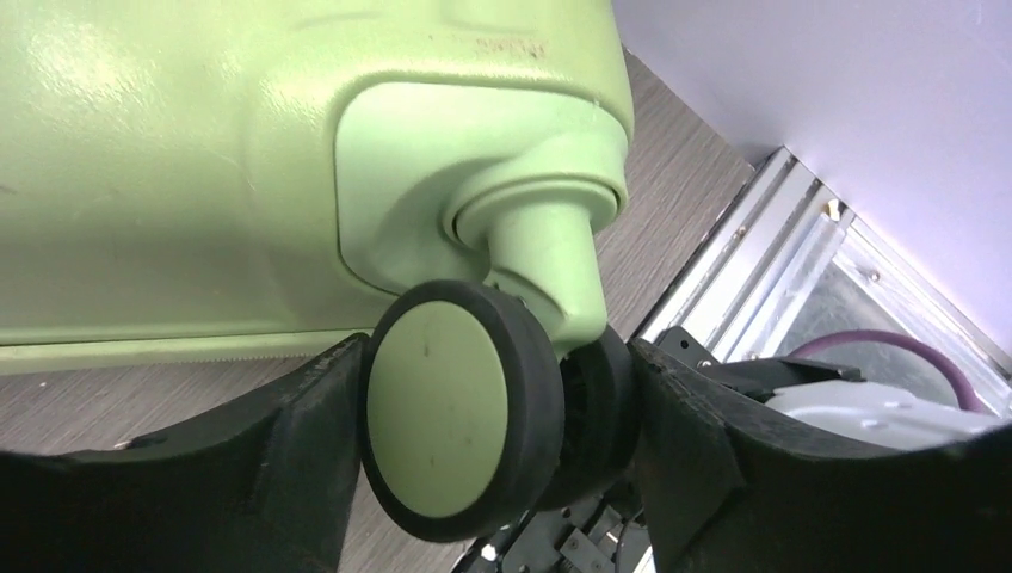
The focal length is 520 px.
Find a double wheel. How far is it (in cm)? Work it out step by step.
Pixel: (497, 429)
Edges: (498, 290), (498, 528)
Size in pixels = 528 - 290 = 238 px
Physical size ≈ 4.8 cm
Distance = focal length * physical size / size in pixels = 520 * 4.8 / 238 = 10.5 cm
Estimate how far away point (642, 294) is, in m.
0.373
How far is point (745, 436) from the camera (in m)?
0.077
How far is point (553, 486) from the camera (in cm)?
12.3
